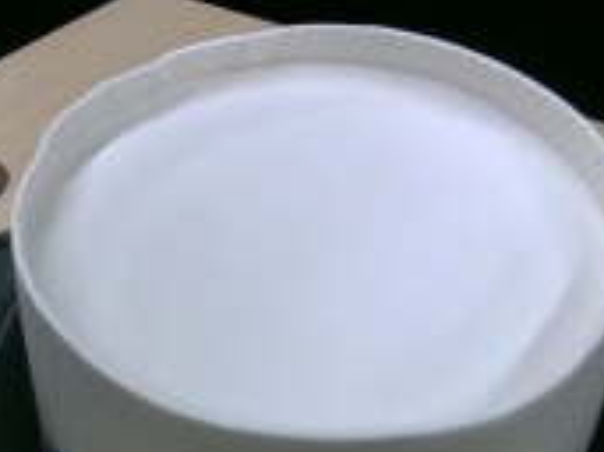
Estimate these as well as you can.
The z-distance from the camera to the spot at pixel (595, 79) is 93 centimeters.
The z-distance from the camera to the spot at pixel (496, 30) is 96 centimeters.
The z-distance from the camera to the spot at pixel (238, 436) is 6 centimeters.
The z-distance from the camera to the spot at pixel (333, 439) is 6 centimeters.
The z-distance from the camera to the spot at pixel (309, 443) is 6 centimeters.
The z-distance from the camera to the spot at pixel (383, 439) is 6 centimeters.
